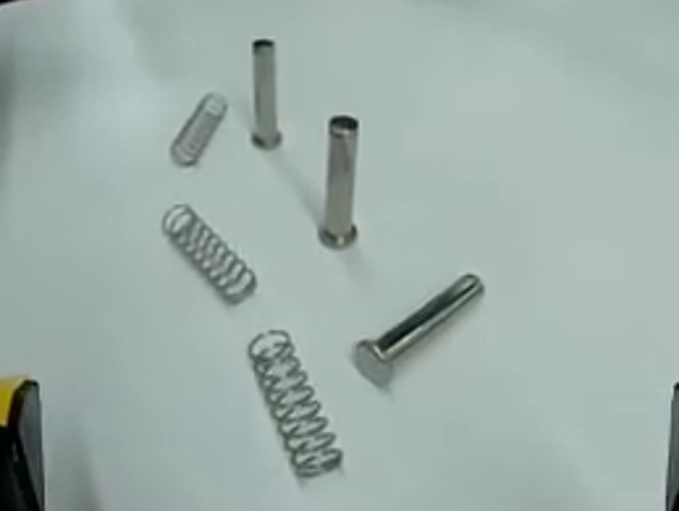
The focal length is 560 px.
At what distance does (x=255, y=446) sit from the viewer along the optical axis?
0.562 ft

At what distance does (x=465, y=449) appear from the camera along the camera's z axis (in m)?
0.173

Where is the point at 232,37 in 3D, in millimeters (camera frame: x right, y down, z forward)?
(-84, -167, 403)

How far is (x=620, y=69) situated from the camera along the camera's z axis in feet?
1.310

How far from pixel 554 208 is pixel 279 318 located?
0.486 feet

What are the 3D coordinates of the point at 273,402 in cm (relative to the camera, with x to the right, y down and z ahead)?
(-2.2, 5.0, 18.4)

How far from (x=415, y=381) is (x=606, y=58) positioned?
0.360 m

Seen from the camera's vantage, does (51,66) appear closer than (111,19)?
Yes

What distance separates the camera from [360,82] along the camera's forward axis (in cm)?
35.4

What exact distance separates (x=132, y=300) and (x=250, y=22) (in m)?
0.304

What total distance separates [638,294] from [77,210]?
10.33 inches

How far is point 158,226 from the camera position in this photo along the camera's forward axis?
0.803 feet

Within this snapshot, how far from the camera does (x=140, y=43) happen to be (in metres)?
0.394

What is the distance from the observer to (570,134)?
12.51 inches

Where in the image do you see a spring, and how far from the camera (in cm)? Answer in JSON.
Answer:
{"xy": [297, 402], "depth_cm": 18.4}

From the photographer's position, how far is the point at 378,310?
21.6 centimetres

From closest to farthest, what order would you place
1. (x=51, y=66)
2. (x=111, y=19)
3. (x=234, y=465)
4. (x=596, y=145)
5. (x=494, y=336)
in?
1. (x=234, y=465)
2. (x=494, y=336)
3. (x=596, y=145)
4. (x=51, y=66)
5. (x=111, y=19)

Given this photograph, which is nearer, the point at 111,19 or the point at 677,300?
the point at 677,300
